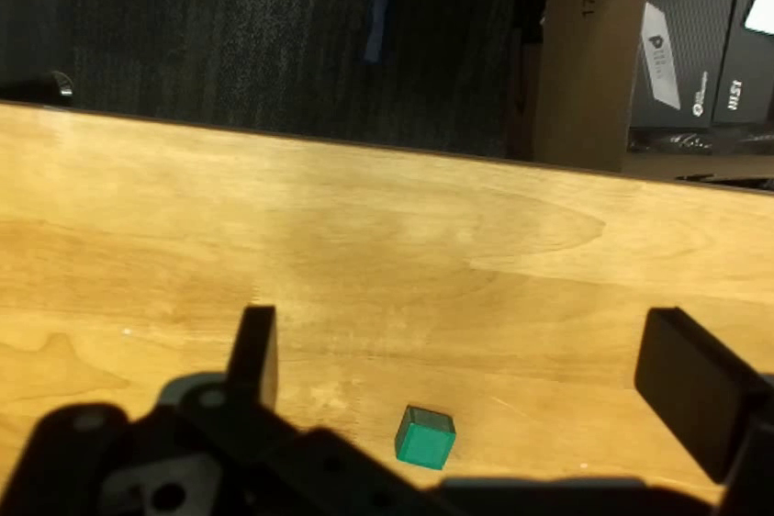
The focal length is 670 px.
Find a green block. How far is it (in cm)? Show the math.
Pixel: (425, 435)
Edge pixels: (398, 431), (452, 445)
Span in the image = √((452 - 398)² + (445 - 431)²) = 56 px
True span ≈ 3.9 cm
Depth = focal length · true span / span in the image = 670 · 3.9 / 56 = 46.7 cm
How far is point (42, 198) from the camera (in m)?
0.450
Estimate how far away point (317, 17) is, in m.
1.124
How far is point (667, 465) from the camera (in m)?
0.506
